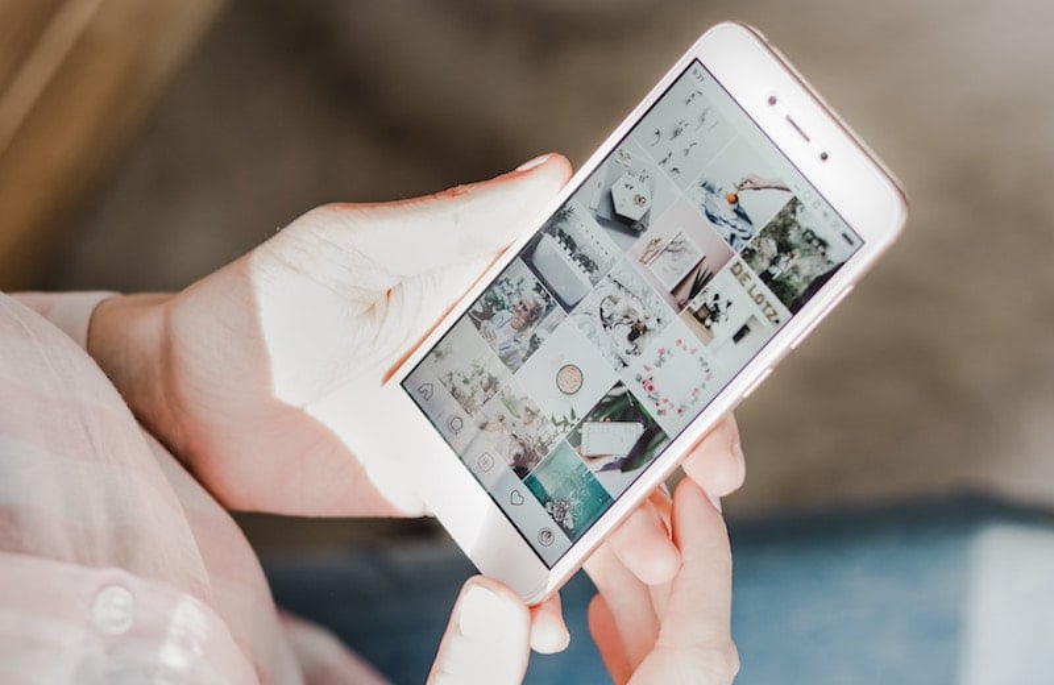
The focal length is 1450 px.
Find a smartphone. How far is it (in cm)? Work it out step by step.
Pixel: (639, 308)
Edges: (449, 530), (821, 103)
Size in the image = sqrt((821 - 449)^2 + (530 - 103)^2) = 566 px
Actual size ≈ 14.0 cm
Depth = focal length * actual size / size in the image = 1450 * 14.0 / 566 = 35.9 cm
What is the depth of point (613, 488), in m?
0.362
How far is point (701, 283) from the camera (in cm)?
35.2
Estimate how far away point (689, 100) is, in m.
0.355
